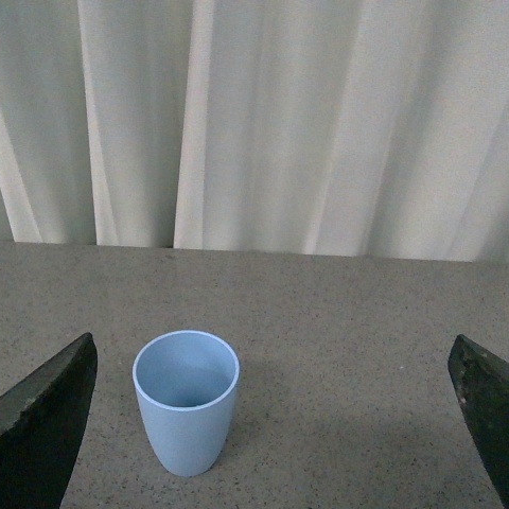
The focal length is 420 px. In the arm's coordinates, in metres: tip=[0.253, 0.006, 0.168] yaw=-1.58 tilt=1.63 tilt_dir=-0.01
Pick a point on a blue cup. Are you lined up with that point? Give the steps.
Blue cup: at (186, 371)
Where the gripper would land if it went straight down: below the image
Error right in the image ≈ -0.042 m
Error up in the image ≈ 0.200 m
Image right, in the arm's axes = (cos(yaw), sin(yaw)) = (cos(-1.58), sin(-1.58)) = (-0.009, -1.000)
Image up, in the arm's axes = (-sin(yaw), cos(yaw)) = (1.000, -0.009)
Move = error right × image right + error up × image up = -0.042 × (-0.009, -1.000) + 0.200 × (1.000, -0.009) = (0.200, 0.040) m
New position = tip + move = (0.253, 0.006) + (0.200, 0.040) = (0.453, 0.046) m
Length of the move = √(0.200² + 0.040²) = 0.204 m
Lined up (within 0.02 m)? 0.204 ≥ 0.02, so no
